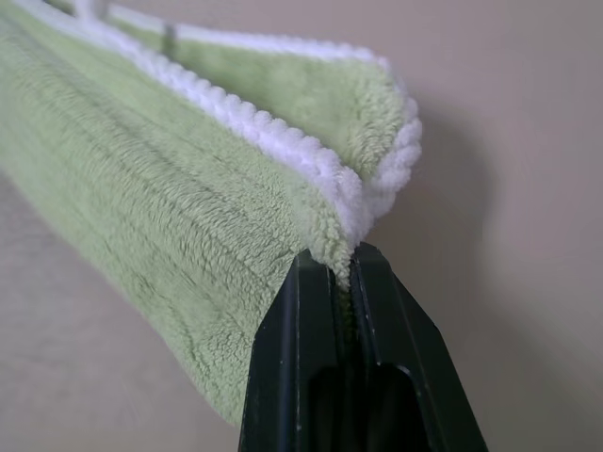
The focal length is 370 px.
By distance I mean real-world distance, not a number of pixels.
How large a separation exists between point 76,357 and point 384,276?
0.389 ft

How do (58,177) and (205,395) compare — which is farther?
(58,177)

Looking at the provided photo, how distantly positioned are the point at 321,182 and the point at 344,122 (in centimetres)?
2.3

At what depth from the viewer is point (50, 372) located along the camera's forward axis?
0.134 metres

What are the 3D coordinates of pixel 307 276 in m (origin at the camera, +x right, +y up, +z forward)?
(0.002, -0.010, 0.073)

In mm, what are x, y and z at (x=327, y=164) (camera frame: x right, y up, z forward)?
(7, 15, 90)

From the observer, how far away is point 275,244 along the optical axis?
95 mm

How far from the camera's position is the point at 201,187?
11.0 centimetres

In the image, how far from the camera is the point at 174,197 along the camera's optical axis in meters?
0.110

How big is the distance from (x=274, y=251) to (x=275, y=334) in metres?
0.032

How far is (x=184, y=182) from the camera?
112 mm

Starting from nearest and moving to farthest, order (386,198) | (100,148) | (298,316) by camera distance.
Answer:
(298,316) < (386,198) < (100,148)

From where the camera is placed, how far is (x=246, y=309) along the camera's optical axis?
0.311 feet

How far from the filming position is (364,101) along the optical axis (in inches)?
3.86

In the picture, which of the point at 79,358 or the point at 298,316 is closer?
the point at 298,316

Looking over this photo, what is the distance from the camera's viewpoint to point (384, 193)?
0.306ft

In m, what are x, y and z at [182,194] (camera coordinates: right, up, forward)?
(-0.034, 0.009, 0.110)

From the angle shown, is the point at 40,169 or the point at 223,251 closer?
the point at 223,251

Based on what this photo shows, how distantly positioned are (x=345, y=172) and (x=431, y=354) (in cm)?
4.4

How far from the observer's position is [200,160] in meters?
0.115

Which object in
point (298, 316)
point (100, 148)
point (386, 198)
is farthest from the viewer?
point (100, 148)

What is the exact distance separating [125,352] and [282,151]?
0.086m
